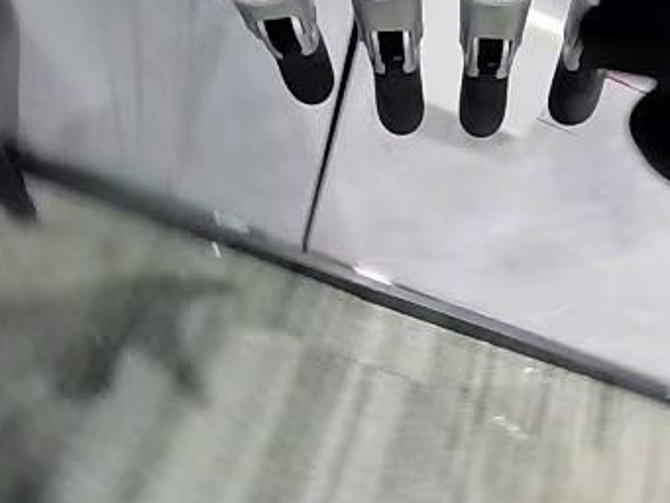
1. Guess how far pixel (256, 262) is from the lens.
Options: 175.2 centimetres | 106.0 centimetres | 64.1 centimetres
64.1 centimetres
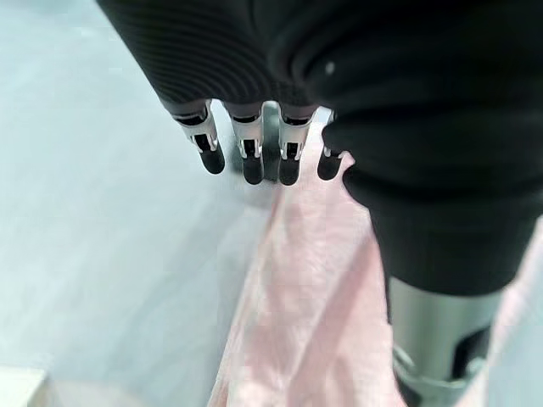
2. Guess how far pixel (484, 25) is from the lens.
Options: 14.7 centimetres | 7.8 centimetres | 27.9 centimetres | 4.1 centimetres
4.1 centimetres
